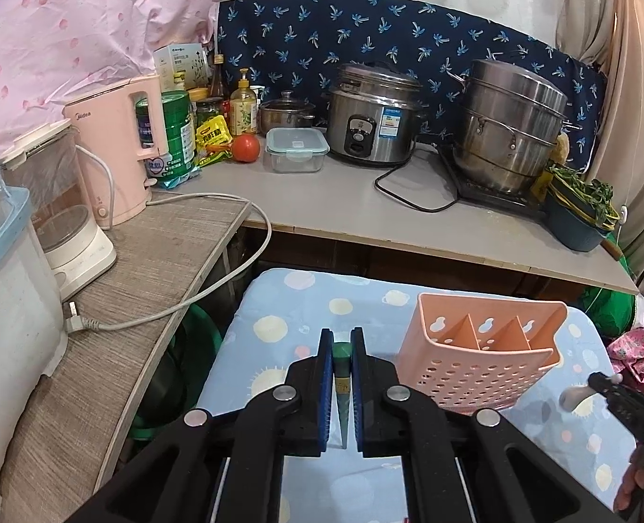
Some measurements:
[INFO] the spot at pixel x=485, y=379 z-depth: 23.2 cm.
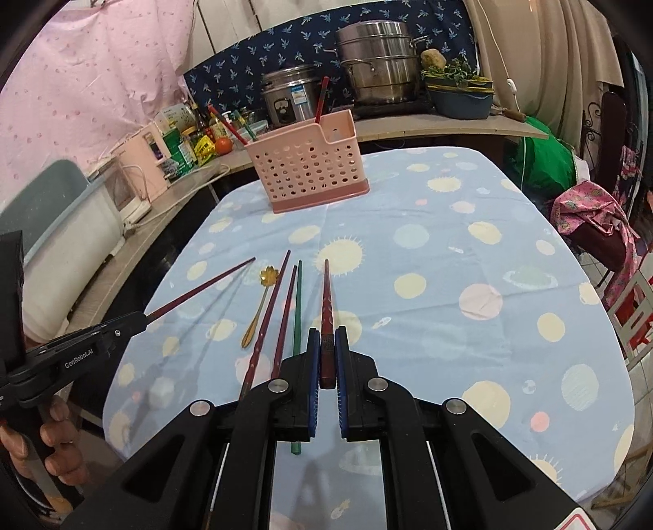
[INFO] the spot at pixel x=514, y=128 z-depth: 51.0 cm.
